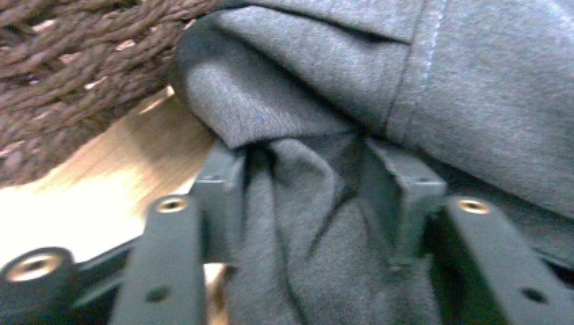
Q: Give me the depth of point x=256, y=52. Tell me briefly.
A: Close to 85 mm.
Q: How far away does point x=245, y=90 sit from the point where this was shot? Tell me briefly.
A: Estimated at 86 mm.
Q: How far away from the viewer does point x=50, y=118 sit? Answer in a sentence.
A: The depth is 90 mm.
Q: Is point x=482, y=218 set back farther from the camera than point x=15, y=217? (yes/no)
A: No.
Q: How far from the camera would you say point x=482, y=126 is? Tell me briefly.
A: About 73 mm from the camera.
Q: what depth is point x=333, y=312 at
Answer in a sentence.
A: Its depth is about 80 mm.
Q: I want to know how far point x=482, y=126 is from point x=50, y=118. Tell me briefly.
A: About 124 mm, straight-line.
